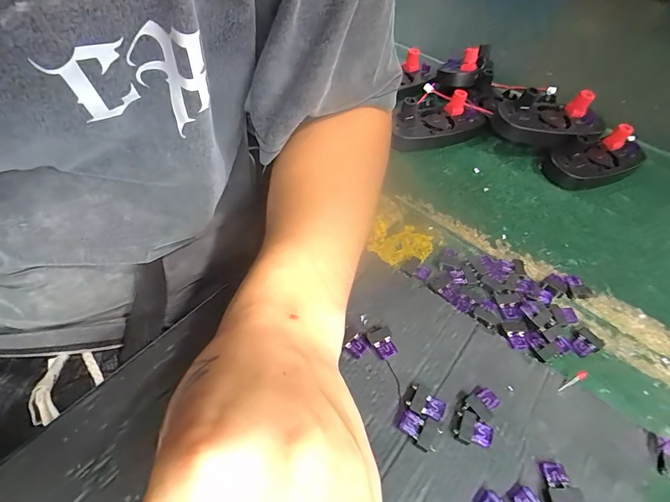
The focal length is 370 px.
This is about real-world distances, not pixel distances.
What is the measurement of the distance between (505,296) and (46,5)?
29.3 cm

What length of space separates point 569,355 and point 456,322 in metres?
0.073

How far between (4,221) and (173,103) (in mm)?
156

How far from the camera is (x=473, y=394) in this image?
0.215m

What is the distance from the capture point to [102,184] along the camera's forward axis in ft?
0.887

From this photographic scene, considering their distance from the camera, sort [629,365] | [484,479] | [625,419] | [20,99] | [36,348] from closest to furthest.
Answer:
[20,99], [484,479], [625,419], [629,365], [36,348]

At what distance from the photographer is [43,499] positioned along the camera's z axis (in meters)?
0.173

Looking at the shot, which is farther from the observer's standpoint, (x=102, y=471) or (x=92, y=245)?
(x=92, y=245)

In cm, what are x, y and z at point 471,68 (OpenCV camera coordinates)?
(16.1, -21.5, 43.3)

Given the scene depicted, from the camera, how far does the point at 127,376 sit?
0.210 meters

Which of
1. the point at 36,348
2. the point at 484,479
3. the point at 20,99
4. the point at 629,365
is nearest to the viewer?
the point at 20,99

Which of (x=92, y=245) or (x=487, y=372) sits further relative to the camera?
(x=92, y=245)

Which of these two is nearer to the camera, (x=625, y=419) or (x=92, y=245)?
(x=625, y=419)

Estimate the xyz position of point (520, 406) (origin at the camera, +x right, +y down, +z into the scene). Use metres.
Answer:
(0.110, 0.092, 0.217)

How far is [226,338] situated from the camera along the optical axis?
0.147 metres

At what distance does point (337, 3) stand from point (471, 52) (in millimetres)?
304

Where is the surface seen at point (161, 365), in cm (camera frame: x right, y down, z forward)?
(-10.2, 6.8, 21.7)

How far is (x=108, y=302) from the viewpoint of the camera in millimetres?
283

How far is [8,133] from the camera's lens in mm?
187

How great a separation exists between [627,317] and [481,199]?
0.469ft

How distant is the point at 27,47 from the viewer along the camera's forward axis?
15.2 centimetres

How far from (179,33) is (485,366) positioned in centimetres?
24.4

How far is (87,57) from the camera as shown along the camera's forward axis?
0.539 ft
